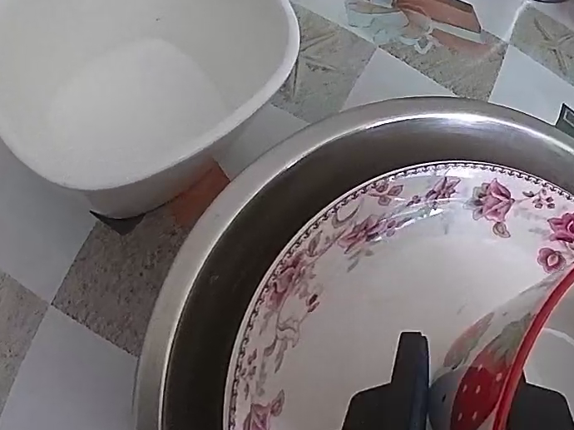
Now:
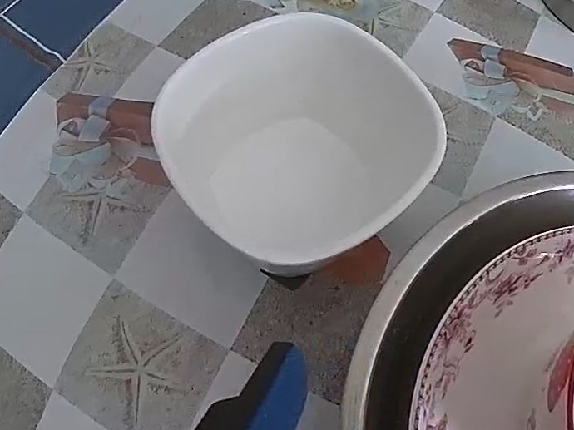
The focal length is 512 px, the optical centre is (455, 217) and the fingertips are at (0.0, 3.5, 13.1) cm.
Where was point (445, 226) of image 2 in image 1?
[285, 150]
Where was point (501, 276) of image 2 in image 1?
[354, 217]
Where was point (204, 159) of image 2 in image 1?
[38, 80]
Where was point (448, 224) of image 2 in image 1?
[290, 148]
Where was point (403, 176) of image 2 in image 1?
[243, 90]
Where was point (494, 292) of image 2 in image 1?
[346, 237]
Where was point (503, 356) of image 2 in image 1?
[359, 323]
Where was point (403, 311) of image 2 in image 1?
[226, 252]
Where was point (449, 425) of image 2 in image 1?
[285, 406]
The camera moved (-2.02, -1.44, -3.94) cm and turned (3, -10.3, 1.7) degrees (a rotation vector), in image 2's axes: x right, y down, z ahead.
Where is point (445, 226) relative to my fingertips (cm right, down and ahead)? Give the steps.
In image 1: (285, 150)
Lens distortion: too large to triangulate
Depth by eye ≈ 19.1 cm
Right of the camera = (x − centre x) × depth / focal length = (445 − 455) × 19.1 / 512 = -0.4 cm
Down from the camera = (y − centre y) × depth / focal length = (226 − 217) × 19.1 / 512 = 0.3 cm
Offset = (right, down, depth) − fingertips = (-0.4, 0.3, 19.1) − (0.0, 3.5, 13.1) = (-0.4, -3.2, 6.0) cm
Would the fingertips close on that exact spot? no
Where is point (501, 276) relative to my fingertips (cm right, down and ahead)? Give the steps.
In image 1: (354, 217)
Lens distortion: small
Corrected for the turn = (354, 217) rotated by (-3, 10.3, -1.7) degrees = (448, 245)
Parallax in x = 448 − 501 = -53 px
Pixels from centre = 448 − 455 = -7 px
Depth = (focal length × move right − pixels from centre × move ahead) / parallax = (512 × (-2.02) − (-7) × (-3.94)) / (-53) = (-1034.24 − 27.58) / (-53) = -1061.82 / (-53) = 20.0 cm
Right of the camera = (x − centre x) × depth / focal length = (501 − 455) × 20.0 / 512 = 1.8 cm
Down from the camera = (y − centre y) × depth / focal length = (276 − 217) × 20.0 / 512 = 2.3 cm
Offset = (right, down, depth) − fingertips = (1.8, 2.3, 20.0) − (0.0, 3.5, 13.1) = (1.8, -1.2, 6.9) cm
Would the fingertips close on that exact spot? no
